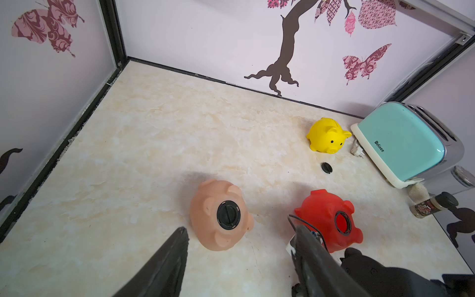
Estimate the fitted plug @ (228, 214)'s real width, not how big it looks in the image. Answer in m.
0.043 meters
distance from camera to the fitted plug @ (228, 214) in m?
0.286 meters
